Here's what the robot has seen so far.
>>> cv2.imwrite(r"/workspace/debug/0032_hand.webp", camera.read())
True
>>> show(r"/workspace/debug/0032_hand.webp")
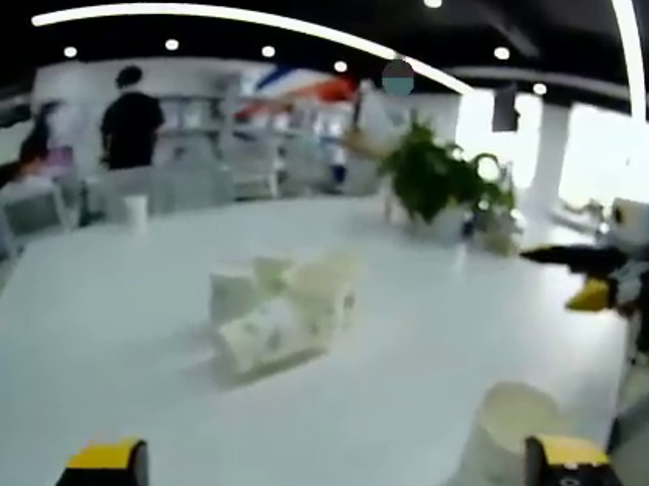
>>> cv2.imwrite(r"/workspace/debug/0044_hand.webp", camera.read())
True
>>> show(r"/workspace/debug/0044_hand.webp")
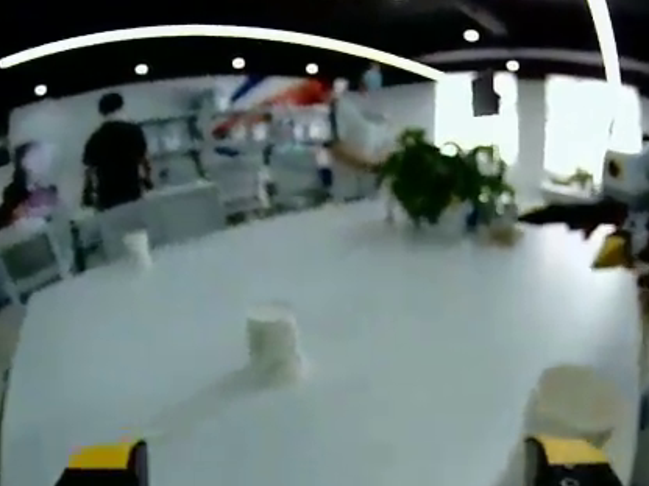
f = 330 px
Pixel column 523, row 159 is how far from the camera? 184 in
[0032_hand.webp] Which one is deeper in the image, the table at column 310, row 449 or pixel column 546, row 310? Pixel column 546, row 310
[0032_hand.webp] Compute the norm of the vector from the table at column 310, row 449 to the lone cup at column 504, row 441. 6 in
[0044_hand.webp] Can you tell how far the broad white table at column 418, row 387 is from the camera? 13 in
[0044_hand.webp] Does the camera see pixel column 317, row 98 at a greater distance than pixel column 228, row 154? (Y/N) Y
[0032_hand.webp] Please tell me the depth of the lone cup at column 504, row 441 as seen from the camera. 6 in
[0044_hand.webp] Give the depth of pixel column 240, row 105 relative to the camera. 200 in
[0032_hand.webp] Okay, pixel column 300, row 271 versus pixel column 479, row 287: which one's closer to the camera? Pixel column 300, row 271
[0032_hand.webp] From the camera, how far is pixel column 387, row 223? 41 in
